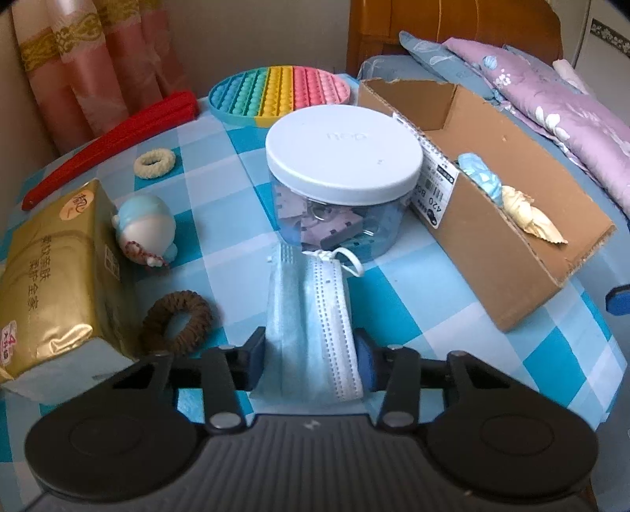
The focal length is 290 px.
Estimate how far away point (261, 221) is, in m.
0.223
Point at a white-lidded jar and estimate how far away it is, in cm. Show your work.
Pixel: (344, 166)
Opposite edges: (269, 166), (411, 193)
Apparent size = sqrt((411 - 269)^2 + (193 - 166)^2) = 145 px
Actual size: about 8.3 cm
Distance from the camera = focal length * actual size / apparent size = 290 * 8.3 / 145 = 16.6 cm
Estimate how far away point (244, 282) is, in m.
0.192
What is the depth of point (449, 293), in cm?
18.8
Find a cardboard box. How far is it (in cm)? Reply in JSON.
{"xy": [515, 271], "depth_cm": 13.7}
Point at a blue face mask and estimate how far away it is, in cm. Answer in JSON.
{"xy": [311, 370], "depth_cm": 12.9}
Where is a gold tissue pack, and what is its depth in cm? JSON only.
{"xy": [69, 310], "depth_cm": 10.9}
